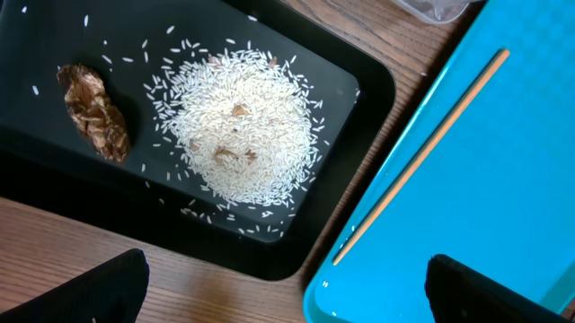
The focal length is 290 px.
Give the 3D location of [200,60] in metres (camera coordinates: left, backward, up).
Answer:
(0.064, -0.212, 0.074)

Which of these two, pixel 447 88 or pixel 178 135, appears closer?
pixel 178 135

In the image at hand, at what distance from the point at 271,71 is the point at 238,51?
28 mm

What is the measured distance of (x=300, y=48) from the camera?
0.220 meters

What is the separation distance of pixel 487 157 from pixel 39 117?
1.230 ft

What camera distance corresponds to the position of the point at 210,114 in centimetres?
22.1

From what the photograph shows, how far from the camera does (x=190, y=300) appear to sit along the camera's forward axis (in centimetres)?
27.3

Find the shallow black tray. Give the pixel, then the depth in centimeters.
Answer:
(26, 135), 21.0 centimeters

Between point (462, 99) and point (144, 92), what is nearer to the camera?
point (144, 92)

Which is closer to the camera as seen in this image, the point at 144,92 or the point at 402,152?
the point at 144,92

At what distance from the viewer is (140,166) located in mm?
229

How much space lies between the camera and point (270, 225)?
0.263 metres

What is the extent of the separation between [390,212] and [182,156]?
0.634ft

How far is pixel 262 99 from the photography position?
224mm

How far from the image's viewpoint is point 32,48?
195 mm

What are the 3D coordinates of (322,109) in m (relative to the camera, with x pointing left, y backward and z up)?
(-0.027, -0.238, 0.043)

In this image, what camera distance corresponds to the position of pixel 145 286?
0.311ft

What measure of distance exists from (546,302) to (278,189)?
14.09 inches
